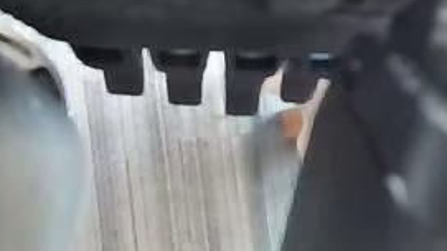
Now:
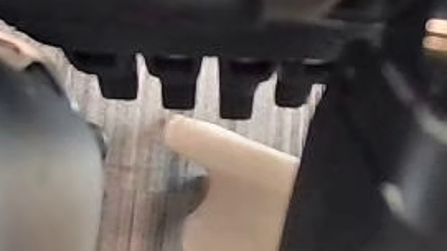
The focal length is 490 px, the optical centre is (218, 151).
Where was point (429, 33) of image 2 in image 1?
moved
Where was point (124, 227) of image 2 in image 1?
[253, 161]
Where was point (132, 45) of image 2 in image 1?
on the gripper
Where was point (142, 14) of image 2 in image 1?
on the gripper
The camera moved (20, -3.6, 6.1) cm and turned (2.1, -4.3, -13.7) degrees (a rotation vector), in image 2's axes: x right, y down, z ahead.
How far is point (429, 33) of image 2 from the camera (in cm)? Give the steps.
Match in image 1: it moved, so can't triangulate
Estimated depth: about 5.1 cm
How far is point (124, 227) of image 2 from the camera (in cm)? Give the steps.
Match in image 1: (253, 161)
Lens distortion: small
Without the rotation = (253, 161) rotated by (-2.1, 4.3, 13.7) degrees = (284, 191)
Parallax in x = 284 - 124 = 160 px
Pixels from centre = 284 - 218 = 66 px
Depth = (focal length * move right - pixels from centre * move ahead) / parallax = (490 * 20 - 66 * 6.1) / 160 = (9800 - 402.6) / 160 = 9397.4 / 160 = 58.7 cm
